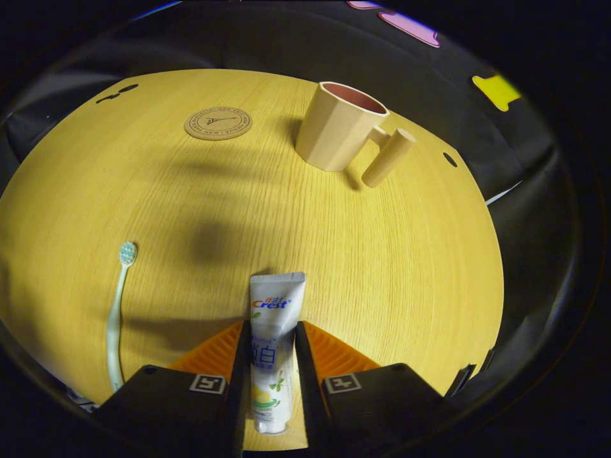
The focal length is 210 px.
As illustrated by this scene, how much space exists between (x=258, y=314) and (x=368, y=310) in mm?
104

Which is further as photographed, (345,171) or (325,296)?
(345,171)

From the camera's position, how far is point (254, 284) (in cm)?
13.4

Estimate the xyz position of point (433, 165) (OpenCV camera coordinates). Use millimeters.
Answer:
(276, -151, 355)

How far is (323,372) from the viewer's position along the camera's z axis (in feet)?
0.250

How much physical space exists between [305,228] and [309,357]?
0.402 feet

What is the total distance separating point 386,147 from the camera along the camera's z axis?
0.166m

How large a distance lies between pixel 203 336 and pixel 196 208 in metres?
0.121

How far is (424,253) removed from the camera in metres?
0.228

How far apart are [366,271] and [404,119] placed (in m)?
0.510

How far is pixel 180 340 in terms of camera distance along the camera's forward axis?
0.109 metres

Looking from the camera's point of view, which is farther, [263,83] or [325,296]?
[263,83]

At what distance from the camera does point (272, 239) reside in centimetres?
17.1

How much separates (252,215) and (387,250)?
0.473 feet

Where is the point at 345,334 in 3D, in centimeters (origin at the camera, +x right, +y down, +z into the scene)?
(3.8, 10.2, 15.3)

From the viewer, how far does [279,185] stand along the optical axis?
19.9 centimetres

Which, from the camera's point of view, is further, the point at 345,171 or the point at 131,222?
the point at 345,171

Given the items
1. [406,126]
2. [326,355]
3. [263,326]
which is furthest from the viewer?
[406,126]

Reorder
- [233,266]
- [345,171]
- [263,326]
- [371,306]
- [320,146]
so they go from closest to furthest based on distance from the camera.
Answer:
[263,326], [233,266], [371,306], [320,146], [345,171]

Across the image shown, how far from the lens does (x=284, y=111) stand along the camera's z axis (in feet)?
0.892

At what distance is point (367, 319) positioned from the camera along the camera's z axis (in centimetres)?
16.6

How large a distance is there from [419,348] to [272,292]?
195 mm

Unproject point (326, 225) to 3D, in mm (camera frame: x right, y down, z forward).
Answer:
(20, -4, 195)
